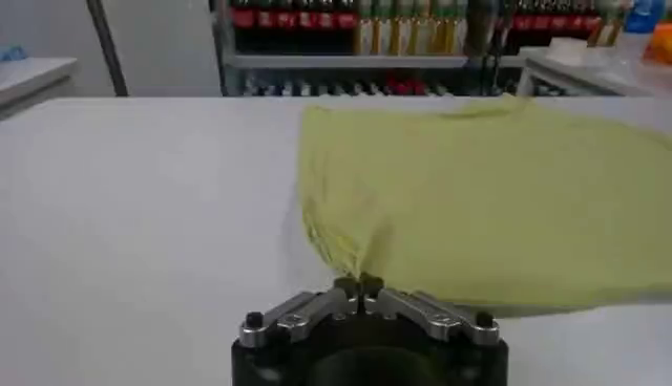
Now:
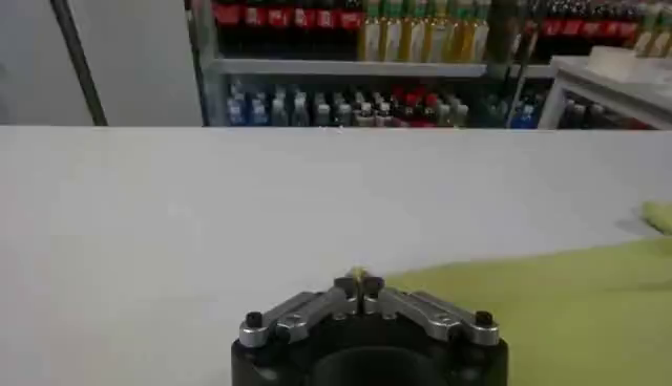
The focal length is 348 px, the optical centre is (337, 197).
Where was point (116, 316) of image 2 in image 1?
[205, 176]
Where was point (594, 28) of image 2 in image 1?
[562, 23]
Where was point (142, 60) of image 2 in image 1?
[166, 60]
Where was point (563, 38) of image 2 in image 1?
[534, 32]
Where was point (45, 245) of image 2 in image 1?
[158, 152]
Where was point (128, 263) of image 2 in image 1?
[206, 159]
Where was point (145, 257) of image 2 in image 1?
[214, 156]
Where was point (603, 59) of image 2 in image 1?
[559, 48]
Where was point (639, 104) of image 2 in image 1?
[583, 84]
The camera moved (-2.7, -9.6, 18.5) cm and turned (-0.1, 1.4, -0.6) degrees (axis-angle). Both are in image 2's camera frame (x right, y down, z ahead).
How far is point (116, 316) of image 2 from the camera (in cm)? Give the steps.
Same point in image 1: (205, 176)
Lens distortion: small
Corrected for the turn = (205, 176) rotated by (0.1, -1.4, 0.6) degrees = (195, 174)
Shift in y = 174 − 316 = -142 px
Pixels from centre = 174 − 197 = -23 px
Depth = (focal length × move down − pixels from centre × move ahead) ÷ shift = (348 × (-9.6) − (-23) × 18.5) ÷ (-142) = (-3340.8 − (-425.5)) ÷ (-142) = -2915.3 ÷ (-142) = 20.5 cm
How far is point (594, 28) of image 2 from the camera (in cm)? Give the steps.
Same point in image 1: (562, 23)
Lens distortion: small
Corrected for the turn = (562, 23) rotated by (0.1, -1.4, 0.6) degrees = (552, 27)
Shift in x = 552 − 594 = -42 px
Pixels from centre = 552 − 337 = 215 px
Depth = (focal length × move right − pixels from centre × move ahead) ÷ shift = (348 × (-2.7) − 215 × 18.5) ÷ (-42) = (-939.6 − 3977.5) ÷ (-42) = -4917.1 ÷ (-42) = 117.1 cm
